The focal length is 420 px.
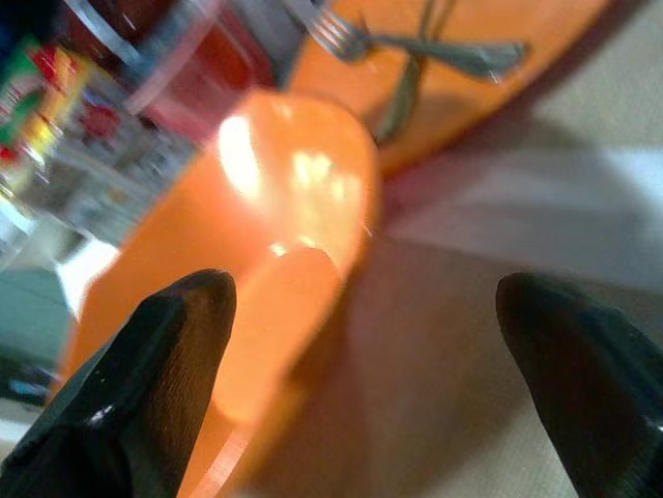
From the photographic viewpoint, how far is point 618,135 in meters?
0.137

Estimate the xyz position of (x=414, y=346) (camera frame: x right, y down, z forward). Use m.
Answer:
(0.028, 0.033, 0.148)

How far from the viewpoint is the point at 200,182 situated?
23.5cm

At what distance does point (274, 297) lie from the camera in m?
0.214

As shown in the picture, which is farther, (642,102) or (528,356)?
(642,102)

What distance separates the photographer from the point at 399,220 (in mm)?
184

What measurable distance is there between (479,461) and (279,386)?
60mm

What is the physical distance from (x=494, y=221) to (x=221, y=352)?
104 mm

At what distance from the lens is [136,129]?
380mm

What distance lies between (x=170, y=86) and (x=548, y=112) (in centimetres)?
26.8

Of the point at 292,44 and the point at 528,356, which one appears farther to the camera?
the point at 292,44

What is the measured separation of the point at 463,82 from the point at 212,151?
0.131 metres

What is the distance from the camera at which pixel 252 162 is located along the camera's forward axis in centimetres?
21.7

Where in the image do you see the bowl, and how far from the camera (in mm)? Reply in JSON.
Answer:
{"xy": [281, 239], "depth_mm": 226}

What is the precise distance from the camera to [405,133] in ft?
0.665

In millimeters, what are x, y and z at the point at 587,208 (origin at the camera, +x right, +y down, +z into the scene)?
(78, -13, 132)

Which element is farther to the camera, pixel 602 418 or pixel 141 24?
pixel 141 24

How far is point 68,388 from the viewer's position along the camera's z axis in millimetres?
61
